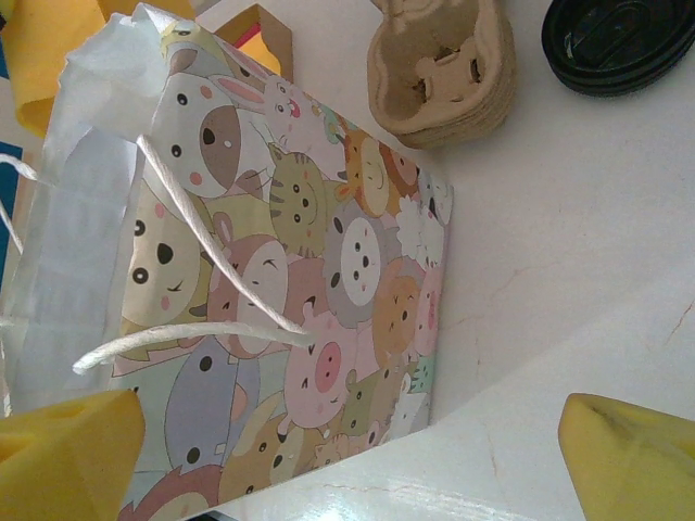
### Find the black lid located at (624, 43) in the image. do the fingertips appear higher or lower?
Lower.

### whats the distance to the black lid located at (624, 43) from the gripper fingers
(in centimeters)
About 31.9 cm.

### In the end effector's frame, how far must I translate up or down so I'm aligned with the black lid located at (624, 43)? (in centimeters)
7.5 cm up.

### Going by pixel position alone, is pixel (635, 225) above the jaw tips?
Yes.

